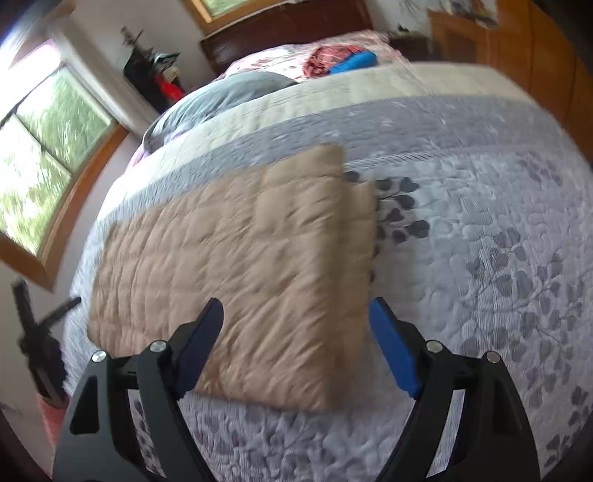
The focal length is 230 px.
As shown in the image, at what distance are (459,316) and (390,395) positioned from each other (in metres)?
0.094

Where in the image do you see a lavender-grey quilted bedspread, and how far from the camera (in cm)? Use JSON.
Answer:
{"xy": [481, 241], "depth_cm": 17.6}

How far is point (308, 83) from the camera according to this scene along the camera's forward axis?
1.476ft

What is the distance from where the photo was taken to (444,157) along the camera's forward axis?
0.232 metres

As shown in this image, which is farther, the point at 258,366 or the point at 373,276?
the point at 373,276

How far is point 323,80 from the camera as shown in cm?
43.6

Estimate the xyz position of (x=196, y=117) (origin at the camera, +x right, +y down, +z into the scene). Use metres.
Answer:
(-0.418, -0.517, 0.767)

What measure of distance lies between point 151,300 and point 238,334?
15.7 cm

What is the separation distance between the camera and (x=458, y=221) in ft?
0.638

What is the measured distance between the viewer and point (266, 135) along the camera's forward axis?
379 millimetres

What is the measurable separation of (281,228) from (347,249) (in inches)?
2.64

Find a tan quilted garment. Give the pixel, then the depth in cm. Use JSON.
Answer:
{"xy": [237, 260], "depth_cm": 22.7}

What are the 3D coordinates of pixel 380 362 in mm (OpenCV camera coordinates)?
(73, 104, 170)

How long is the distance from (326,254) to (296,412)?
0.508ft

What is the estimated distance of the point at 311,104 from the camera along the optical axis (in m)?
0.391

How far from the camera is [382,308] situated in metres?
0.099

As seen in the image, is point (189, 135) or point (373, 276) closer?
point (373, 276)

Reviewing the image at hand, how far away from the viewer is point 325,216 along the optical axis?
21.4 cm

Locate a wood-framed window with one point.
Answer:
(48,159)

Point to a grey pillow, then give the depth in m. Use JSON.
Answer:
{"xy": [222, 96], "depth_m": 0.724}

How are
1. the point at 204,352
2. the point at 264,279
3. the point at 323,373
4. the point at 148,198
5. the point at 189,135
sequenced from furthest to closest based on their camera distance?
the point at 189,135 > the point at 148,198 > the point at 264,279 > the point at 323,373 > the point at 204,352
